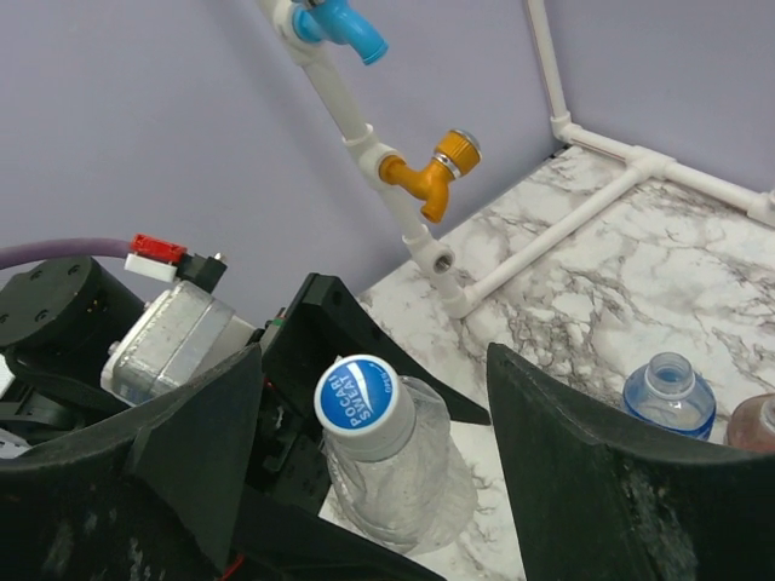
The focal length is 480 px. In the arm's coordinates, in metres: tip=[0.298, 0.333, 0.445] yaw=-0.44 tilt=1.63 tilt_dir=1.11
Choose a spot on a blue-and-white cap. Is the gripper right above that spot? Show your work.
Blue-and-white cap: pixel (365, 406)
Going straight down, the gripper lands at: (386, 373)
Error right in the picture ≈ -0.007 m
Error up in the picture ≈ -0.010 m
Picture right, in the arm's axes = (cos(yaw), sin(yaw)) = (cos(-0.44), sin(-0.44)) = (0.905, -0.426)
Picture up, in the arm's axes = (-sin(yaw), cos(yaw)) = (0.426, 0.905)
Move = error right * picture right + error up * picture up = -0.007 * (0.905, -0.426) + (-0.010) * (0.426, 0.905) = (-0.011, -0.006) m
New position = tip + move = (0.298, 0.333) + (-0.011, -0.006) = (0.287, 0.327) m
Length of the move = sqrt((-0.011)^2 + (-0.006)^2) = 0.013 m
Lined up (within 0.02 m)? 0.013 < 0.02, so yes
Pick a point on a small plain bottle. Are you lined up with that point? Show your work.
Small plain bottle: pixel (402, 483)
Going straight down, the gripper lands at: (386, 373)
Error right in the picture ≈ -0.012 m (measured in the arm's xy plane; from this camera angle, the point appears right of the landing spot)
Error up in the picture ≈ -0.018 m
Picture right, in the arm's axes = (cos(yaw), sin(yaw)) = (cos(-0.44), sin(-0.44)) = (0.905, -0.426)
Picture up, in the arm's axes = (-sin(yaw), cos(yaw)) = (0.426, 0.905)
Move = error right * picture right + error up * picture up = -0.012 * (0.905, -0.426) + (-0.018) * (0.426, 0.905) = (-0.019, -0.011) m
New position = tip + move = (0.298, 0.333) + (-0.019, -0.011) = (0.279, 0.322) m
Length of the move = sqrt((-0.019)^2 + (-0.011)^2) = 0.022 m
Lined up (within 0.02 m)? 0.022 >= 0.02, so no
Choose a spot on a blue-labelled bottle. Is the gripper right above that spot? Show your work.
Blue-labelled bottle: pixel (666, 393)
Going straight down, the gripper lands at: (386, 373)
Error right in the picture ≈ 0.120 m
Error up in the picture ≈ 0.088 m (measured in the arm's xy plane; from this camera angle, the point appears below the landing spot)
Picture right, in the arm's axes = (cos(yaw), sin(yaw)) = (cos(-0.44), sin(-0.44)) = (0.905, -0.426)
Picture up, in the arm's axes = (-sin(yaw), cos(yaw)) = (0.426, 0.905)
Move = error right * picture right + error up * picture up = 0.120 * (0.905, -0.426) + 0.088 * (0.426, 0.905) = (0.146, 0.029) m
New position = tip + move = (0.298, 0.333) + (0.146, 0.029) = (0.444, 0.362) m
Length of the move = sqrt(0.146^2 + 0.029^2) = 0.149 m
Lined up (within 0.02 m)? 0.149 >= 0.02, so no
